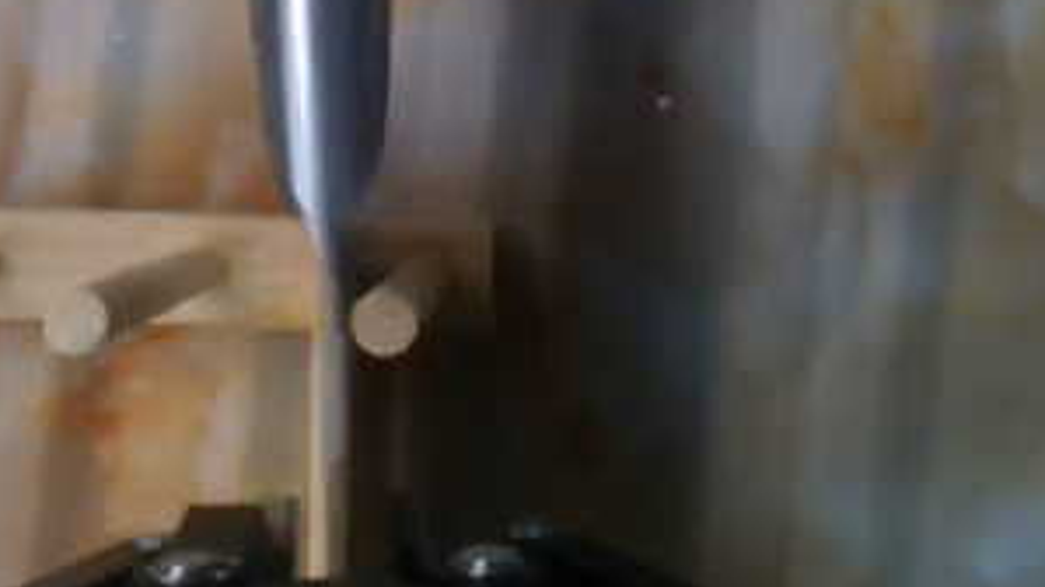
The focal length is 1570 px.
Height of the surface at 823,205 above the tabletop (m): 0.00
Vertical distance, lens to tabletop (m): 0.31
